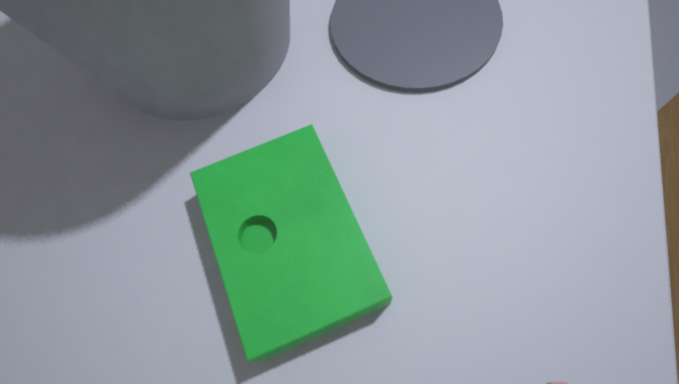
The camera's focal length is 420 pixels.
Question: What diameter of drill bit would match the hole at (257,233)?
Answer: 16 mm.

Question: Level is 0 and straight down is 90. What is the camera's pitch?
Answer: 67 degrees.

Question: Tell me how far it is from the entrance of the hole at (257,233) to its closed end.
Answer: 6 mm.

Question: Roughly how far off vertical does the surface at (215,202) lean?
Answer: 90 degrees.

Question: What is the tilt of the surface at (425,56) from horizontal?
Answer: 0 degrees.

